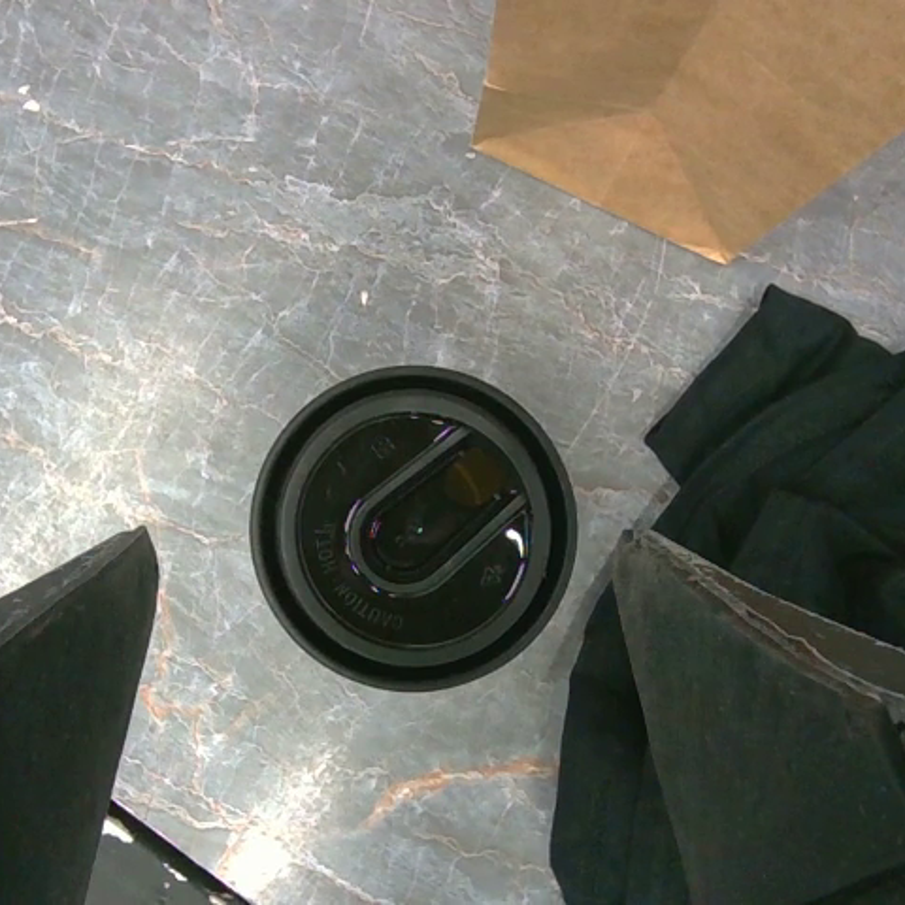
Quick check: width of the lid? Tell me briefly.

Best guess: 9 centimetres.

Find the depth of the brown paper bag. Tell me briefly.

That's 26 centimetres.

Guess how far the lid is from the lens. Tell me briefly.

21 centimetres from the camera.

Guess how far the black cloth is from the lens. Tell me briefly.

Estimated at 30 centimetres.

